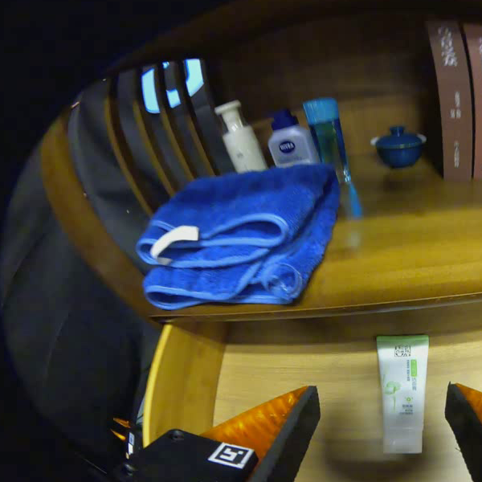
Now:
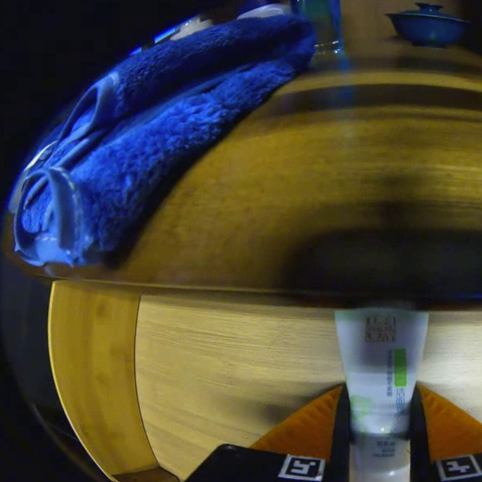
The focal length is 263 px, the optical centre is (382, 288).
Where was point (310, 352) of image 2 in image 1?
[354, 370]
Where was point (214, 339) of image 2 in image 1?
[289, 370]
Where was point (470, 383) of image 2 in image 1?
[451, 379]
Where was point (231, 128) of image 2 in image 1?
[323, 256]
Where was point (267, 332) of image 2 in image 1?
[326, 362]
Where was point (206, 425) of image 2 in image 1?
hidden
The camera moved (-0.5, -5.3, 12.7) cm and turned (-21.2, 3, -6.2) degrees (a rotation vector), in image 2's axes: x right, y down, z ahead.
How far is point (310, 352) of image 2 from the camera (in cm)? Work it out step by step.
Match in image 1: (354, 370)
Lens distortion: too large to triangulate
Depth ≈ 15.8 cm
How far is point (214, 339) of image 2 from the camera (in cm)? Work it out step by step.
Match in image 1: (289, 370)
Lens distortion: too large to triangulate
Depth ≈ 16.2 cm
